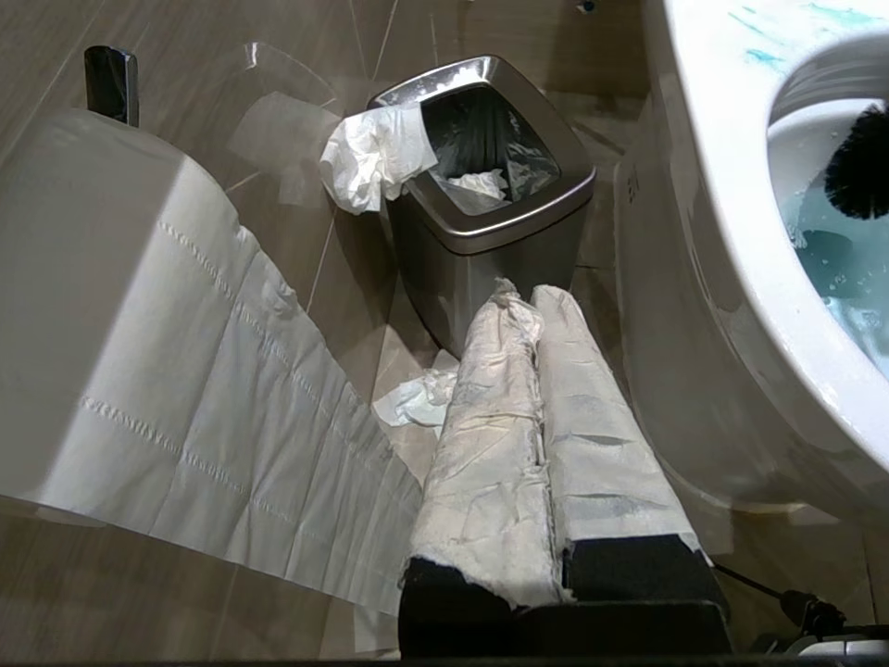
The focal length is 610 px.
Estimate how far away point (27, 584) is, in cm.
24.6
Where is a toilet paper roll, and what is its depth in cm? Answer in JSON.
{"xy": [111, 385], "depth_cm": 15.2}
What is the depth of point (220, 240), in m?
0.190
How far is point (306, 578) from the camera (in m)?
0.300
